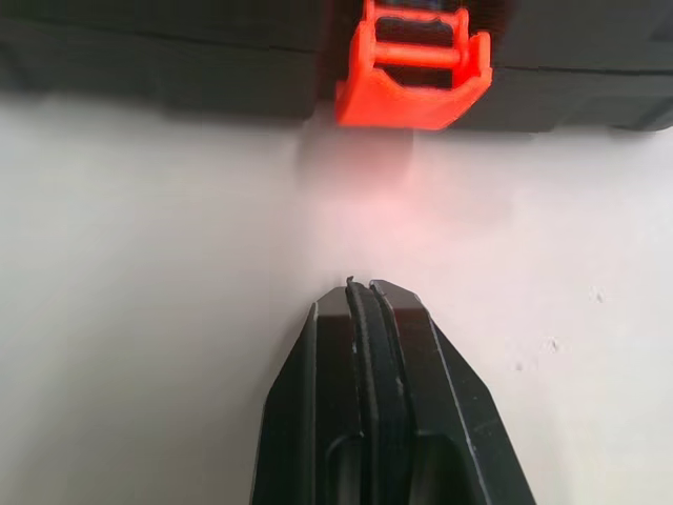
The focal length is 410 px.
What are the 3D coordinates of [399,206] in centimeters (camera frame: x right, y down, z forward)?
(1.7, -1.2, 10.9)

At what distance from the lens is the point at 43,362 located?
84 mm

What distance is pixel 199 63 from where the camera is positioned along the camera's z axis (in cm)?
8.4

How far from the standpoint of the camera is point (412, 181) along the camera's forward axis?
11.2cm

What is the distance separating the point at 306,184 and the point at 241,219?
0.02 metres

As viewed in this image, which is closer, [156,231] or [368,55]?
[368,55]

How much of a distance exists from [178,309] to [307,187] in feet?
0.14

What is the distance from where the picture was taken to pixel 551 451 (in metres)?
0.09

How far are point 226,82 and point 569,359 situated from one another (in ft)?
0.34

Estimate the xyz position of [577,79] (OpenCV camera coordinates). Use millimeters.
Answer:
(55, -39, 92)

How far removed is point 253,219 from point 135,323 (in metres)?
0.04

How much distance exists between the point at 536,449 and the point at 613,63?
0.283 ft

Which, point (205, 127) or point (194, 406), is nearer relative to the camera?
point (194, 406)

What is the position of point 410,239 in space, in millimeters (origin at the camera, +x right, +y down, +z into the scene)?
(19, -3, 107)

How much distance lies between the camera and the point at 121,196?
0.323ft

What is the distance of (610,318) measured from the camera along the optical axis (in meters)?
0.11

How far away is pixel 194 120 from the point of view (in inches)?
4.20

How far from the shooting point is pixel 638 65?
0.295 feet

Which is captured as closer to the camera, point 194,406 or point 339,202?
point 194,406

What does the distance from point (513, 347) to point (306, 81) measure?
7.9cm

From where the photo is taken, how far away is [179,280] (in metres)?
0.09
